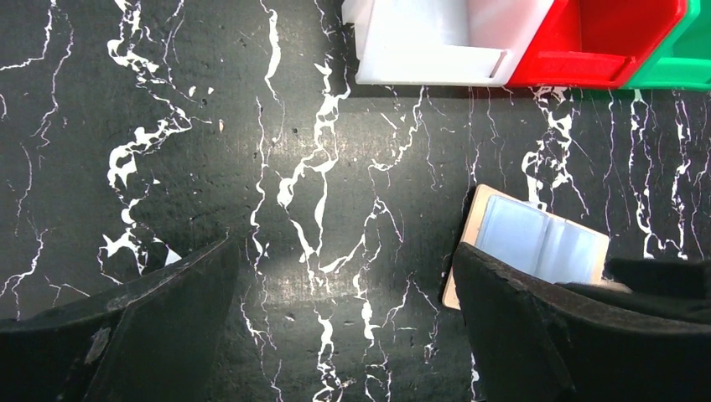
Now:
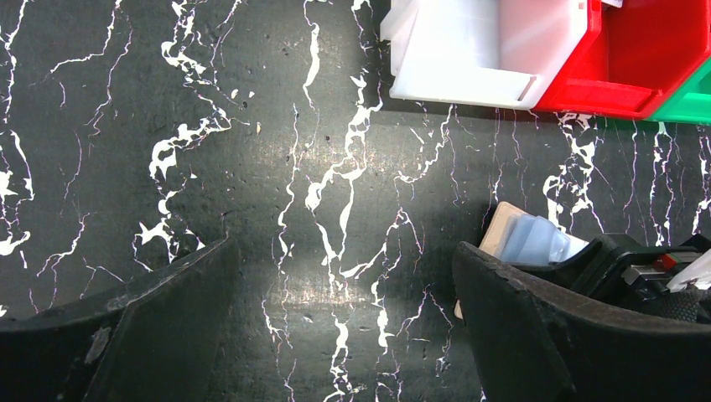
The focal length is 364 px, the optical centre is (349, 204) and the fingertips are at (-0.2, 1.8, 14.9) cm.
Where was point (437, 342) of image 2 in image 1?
[424, 330]
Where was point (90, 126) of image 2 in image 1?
[37, 137]
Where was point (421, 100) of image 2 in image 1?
[390, 83]
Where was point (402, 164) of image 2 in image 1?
[376, 152]
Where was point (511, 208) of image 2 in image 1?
[490, 191]
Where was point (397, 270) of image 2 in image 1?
[378, 260]
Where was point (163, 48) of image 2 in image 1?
[109, 47]
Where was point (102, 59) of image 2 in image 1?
[43, 64]
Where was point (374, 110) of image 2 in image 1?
[342, 97]
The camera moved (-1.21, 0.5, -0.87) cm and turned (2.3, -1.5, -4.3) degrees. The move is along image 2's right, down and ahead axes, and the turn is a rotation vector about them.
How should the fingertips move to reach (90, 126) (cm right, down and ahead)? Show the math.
In image 1: (37, 137)
Lens distortion: small
With the camera's turn undone = (37, 137) rotated by (-2.3, 1.5, 4.3) degrees = (61, 131)
Shift in x = 61 - 90 = -29 px
Pixels from centre = 61 - 349 = -288 px
Depth = (focal length · move right - pixels from centre · move ahead) / shift = (364 · (-1.21) - (-288) · (-0.87)) / (-29) = (-440.44 - 250.56) / (-29) = -691 / (-29) = 23.8 cm
Right of the camera ≈ -17.2 cm
Down from the camera ≈ -5.2 cm
Offset = (right, down, depth) - fingertips = (-17.2, -5.2, 23.8) - (-0.2, 1.8, 14.9) = (-17.0, -7.0, 8.9) cm
Is that point where the fingertips would close? no
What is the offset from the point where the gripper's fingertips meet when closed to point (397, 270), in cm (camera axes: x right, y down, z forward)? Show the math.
In image 1: (378, 260)
Lens distortion: small
With the camera's turn undone = (378, 260) rotated by (-2.3, 1.5, 4.3) degrees = (383, 278)
Shift in x = 383 - 397 = -14 px
Pixels from centre = 383 - 349 = 34 px
Depth = (focal length · move right - pixels from centre · move ahead) / shift = (364 · (-1.21) - 34 · (-0.87)) / (-14) = (-440.44 - (-29.58)) / (-14) = -410.86 / (-14) = 29.3 cm
Right of the camera = (x - centre x) · depth / focal length = (397 - 349) · 29.3 / 364 = 3.9 cm
Down from the camera = (y - centre y) · depth / focal length = (270 - 204) · 29.3 / 364 = 5.3 cm
Offset = (right, down, depth) - fingertips = (3.9, 5.3, 29.3) - (-0.2, 1.8, 14.9) = (4.1, 3.5, 14.4) cm
Is that point where the fingertips would close? no
